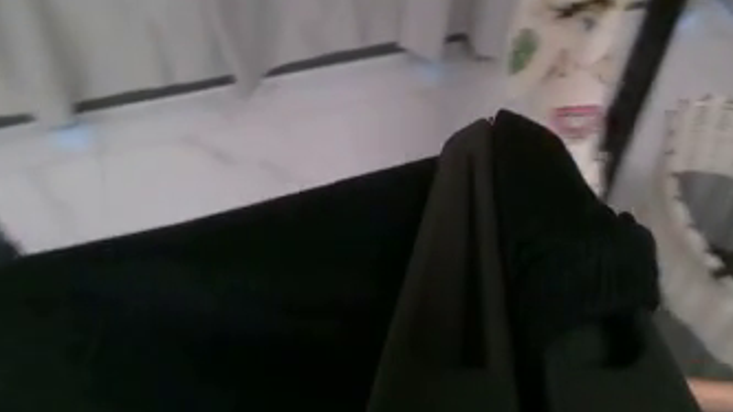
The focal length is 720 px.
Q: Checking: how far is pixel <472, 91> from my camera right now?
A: 1.59 m
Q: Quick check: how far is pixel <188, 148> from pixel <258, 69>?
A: 0.23 m
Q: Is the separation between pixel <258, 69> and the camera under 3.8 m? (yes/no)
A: yes
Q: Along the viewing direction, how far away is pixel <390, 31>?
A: 1.62 m
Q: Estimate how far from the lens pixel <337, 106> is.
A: 1.58 m
